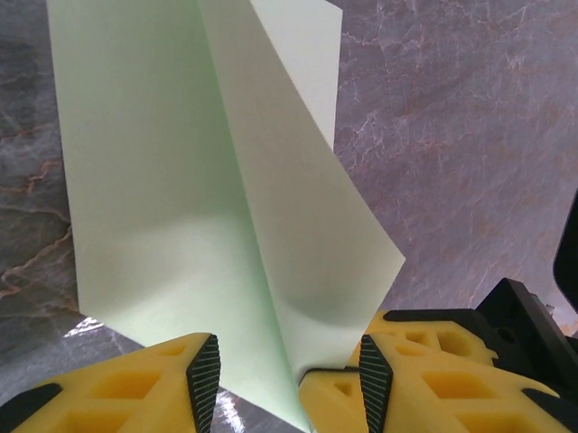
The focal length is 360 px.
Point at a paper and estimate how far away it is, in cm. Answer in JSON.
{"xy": [173, 263], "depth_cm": 11.1}
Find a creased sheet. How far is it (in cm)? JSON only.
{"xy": [331, 262], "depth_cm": 9.9}
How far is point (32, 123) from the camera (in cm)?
8.0
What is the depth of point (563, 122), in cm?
35.8
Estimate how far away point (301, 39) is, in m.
0.122
